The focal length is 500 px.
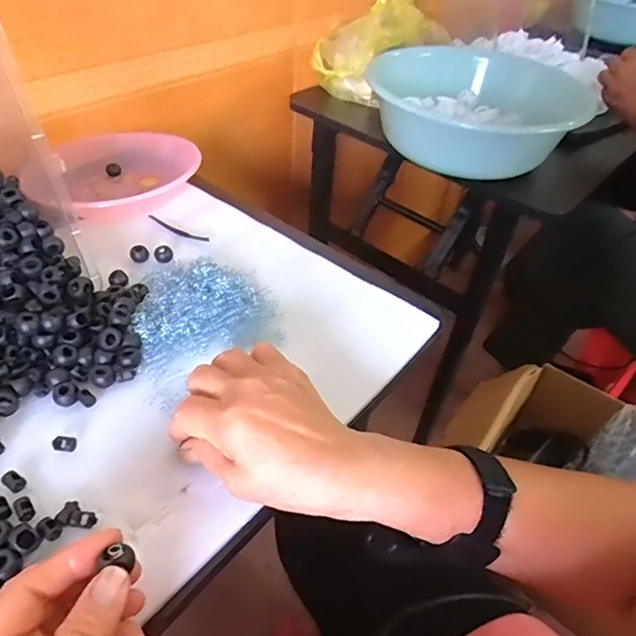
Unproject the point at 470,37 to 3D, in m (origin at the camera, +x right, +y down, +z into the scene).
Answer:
(0.299, -0.551, 0.971)

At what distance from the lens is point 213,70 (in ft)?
2.479

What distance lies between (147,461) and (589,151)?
809mm

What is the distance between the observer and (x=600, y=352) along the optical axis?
1.103m

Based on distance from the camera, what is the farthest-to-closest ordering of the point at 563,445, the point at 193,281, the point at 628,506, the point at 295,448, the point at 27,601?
the point at 563,445 → the point at 193,281 → the point at 628,506 → the point at 295,448 → the point at 27,601

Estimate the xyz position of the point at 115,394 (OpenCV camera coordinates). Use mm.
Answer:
(-152, 58, 373)

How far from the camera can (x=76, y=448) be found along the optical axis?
34.1 cm

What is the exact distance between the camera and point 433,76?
2.398ft

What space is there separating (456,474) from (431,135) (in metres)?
0.442

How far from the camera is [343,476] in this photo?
0.288 metres

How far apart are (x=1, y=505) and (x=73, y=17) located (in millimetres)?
512

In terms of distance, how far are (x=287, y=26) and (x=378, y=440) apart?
0.715m

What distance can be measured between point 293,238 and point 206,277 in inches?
4.40

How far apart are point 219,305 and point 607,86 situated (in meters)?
0.668

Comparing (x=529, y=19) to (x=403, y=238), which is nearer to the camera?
(x=403, y=238)

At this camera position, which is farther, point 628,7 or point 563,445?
point 628,7

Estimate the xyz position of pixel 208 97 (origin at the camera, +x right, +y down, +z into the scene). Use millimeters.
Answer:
(-171, -344, 773)

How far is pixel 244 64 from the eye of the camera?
78.1cm

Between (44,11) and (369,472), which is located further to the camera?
(44,11)

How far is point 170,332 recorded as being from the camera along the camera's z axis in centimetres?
41.4

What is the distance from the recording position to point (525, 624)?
43.5 centimetres

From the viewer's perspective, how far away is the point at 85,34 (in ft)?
1.887

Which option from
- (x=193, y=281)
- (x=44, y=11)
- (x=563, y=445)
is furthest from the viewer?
(x=563, y=445)
